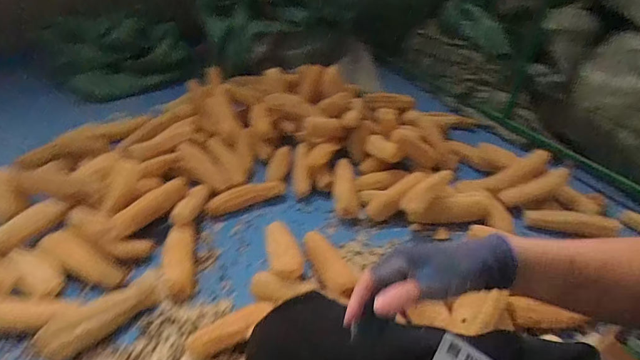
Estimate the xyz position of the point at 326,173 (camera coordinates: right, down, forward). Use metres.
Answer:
(0.023, -0.024, 1.268)

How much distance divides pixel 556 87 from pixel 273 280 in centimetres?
137.2

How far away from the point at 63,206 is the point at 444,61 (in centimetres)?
200.8

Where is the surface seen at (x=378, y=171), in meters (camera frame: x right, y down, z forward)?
(0.210, -0.031, 1.308)

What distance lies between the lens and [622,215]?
1.165 m

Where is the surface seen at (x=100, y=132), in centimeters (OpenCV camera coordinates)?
(-80.3, -17.4, 133.4)

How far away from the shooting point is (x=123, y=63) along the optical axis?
6.994 ft

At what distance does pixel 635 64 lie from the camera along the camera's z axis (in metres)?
1.302

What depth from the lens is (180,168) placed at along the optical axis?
1248mm

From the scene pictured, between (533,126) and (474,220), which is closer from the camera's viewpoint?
(474,220)

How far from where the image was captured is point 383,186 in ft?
4.152

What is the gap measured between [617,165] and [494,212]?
55.6cm

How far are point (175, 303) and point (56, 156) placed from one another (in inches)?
29.53

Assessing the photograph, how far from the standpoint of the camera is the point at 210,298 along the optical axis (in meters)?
0.920

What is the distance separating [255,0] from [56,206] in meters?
1.385

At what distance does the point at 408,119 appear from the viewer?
153.9cm

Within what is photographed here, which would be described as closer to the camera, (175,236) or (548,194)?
(175,236)

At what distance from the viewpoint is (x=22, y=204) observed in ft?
3.569

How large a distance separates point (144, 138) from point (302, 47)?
1094 mm

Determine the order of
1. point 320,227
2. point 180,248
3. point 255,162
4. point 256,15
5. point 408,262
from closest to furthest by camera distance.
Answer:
point 408,262, point 180,248, point 320,227, point 255,162, point 256,15

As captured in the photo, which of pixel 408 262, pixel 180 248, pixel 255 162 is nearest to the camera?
pixel 408 262

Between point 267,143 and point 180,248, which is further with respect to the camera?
point 267,143

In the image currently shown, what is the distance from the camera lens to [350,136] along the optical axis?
142.1cm
